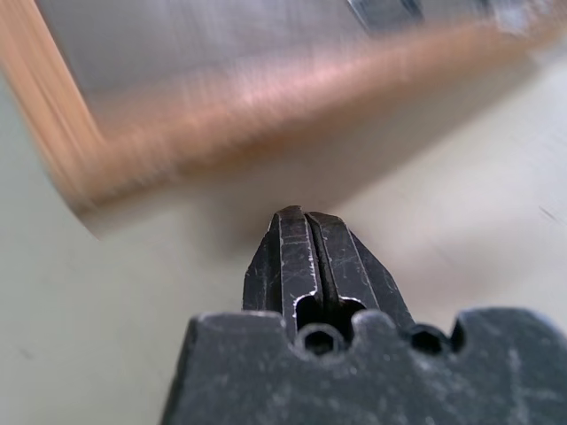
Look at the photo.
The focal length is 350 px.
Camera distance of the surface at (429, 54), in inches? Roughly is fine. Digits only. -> 4
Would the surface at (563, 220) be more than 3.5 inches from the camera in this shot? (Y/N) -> Y
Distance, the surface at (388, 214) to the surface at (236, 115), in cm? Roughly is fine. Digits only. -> 6
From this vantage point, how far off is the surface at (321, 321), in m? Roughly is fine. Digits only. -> 0.07
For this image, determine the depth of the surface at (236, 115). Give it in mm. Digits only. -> 81
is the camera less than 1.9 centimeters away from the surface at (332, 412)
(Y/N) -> N
